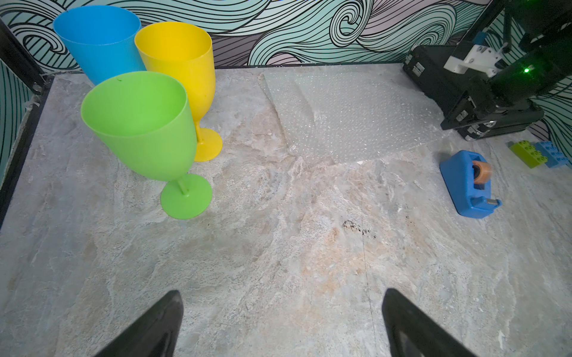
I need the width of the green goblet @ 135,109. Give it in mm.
76 mm wide.
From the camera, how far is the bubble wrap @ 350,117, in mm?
About 459 mm.
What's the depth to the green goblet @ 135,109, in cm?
21.0 cm.
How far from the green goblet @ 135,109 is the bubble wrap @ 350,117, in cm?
That's roughly 40.4 cm.
